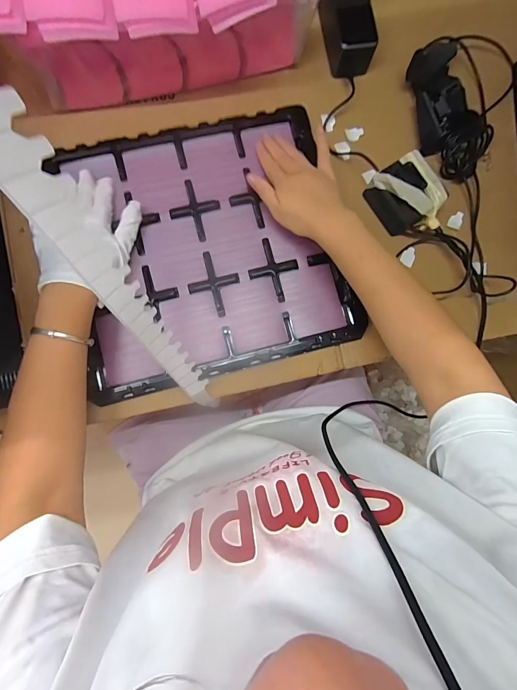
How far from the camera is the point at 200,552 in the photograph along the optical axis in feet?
0.83

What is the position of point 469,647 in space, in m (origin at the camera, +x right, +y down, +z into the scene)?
(0.110, 0.158, 0.176)

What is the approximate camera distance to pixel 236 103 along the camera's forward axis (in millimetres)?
465

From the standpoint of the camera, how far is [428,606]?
0.19 meters

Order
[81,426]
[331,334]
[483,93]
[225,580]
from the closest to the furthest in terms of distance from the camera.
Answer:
[225,580]
[81,426]
[331,334]
[483,93]

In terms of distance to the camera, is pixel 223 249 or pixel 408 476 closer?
pixel 408 476

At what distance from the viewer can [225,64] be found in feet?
1.51

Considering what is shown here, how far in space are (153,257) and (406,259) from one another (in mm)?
343

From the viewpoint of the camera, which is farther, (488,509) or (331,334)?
(331,334)

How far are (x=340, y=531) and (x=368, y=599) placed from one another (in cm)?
4.7

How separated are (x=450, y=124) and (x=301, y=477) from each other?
48.9 cm

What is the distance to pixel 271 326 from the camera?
44.3cm

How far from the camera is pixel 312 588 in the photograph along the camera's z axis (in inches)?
8.92

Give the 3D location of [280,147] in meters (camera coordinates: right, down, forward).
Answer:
(0.030, -0.268, 0.459)

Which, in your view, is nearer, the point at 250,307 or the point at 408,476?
the point at 408,476

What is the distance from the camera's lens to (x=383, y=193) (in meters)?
0.44

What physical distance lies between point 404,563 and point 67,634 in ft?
0.75

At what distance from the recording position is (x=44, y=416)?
33.5 cm

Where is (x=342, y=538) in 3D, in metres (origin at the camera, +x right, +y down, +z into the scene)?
(0.062, 0.141, 0.248)

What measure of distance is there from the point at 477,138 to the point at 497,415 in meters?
0.40

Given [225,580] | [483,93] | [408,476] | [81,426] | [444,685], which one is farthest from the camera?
[483,93]

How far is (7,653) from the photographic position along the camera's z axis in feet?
0.68

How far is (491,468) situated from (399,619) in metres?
0.13
